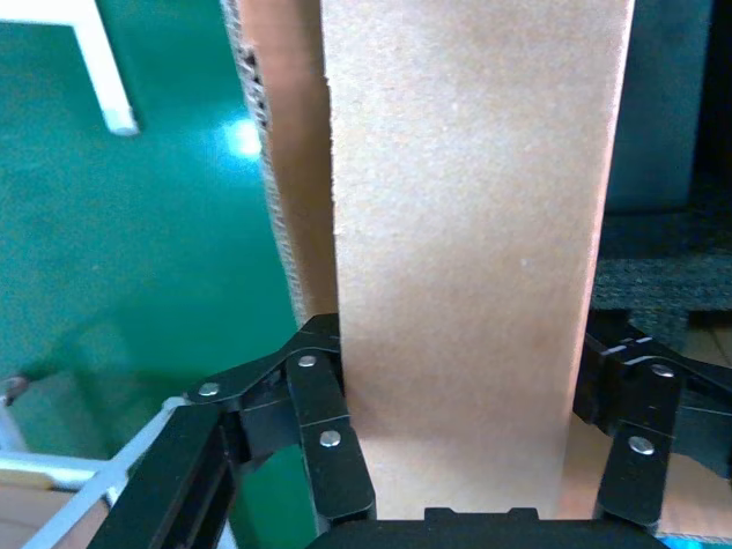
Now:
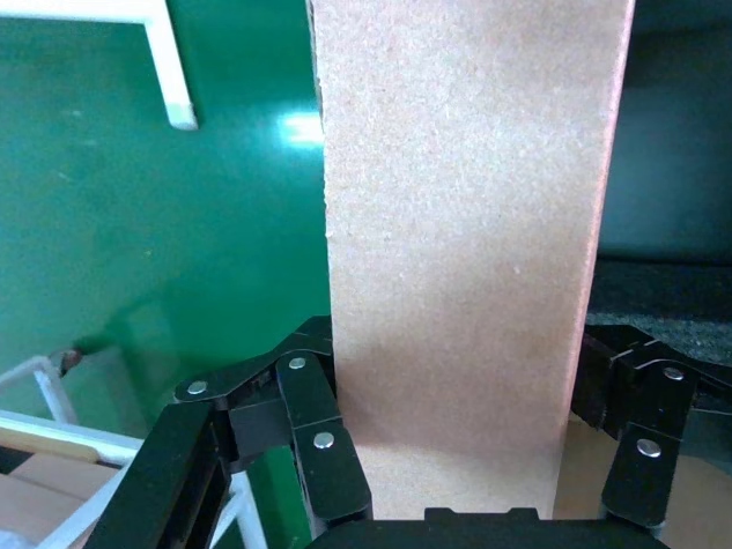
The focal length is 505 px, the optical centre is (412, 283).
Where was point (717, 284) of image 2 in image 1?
[654, 228]
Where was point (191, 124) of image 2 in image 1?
[132, 129]
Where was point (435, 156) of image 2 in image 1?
moved
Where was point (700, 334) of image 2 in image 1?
[640, 271]
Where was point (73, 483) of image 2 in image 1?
[25, 513]
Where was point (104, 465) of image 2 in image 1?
[59, 490]
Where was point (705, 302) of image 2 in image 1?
[643, 243]
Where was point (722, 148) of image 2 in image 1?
[648, 96]
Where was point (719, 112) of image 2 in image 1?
[643, 61]
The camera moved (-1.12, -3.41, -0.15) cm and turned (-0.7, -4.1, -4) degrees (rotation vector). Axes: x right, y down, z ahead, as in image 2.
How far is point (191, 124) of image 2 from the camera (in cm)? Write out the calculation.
Match in image 1: (132, 129)
Lens distortion: small
Without the rotation = (132, 129) rotated by (0.7, 4.1, 4) degrees = (188, 110)
Shift in y = 110 - 124 = -14 px
Pixels from centre = 110 - 283 = -173 px
Depth = (focal length × move down - pixels from centre × move ahead) / shift = (505 × (-3.41) - (-173) × (-0.15)) / (-14) = (-1722.05 - 25.95) / (-14) = -1748 / (-14) = 124.9 cm
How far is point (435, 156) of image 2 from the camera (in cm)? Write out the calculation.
Match in image 1: it moved, so can't triangulate
Estimated depth ≈ 10.4 cm
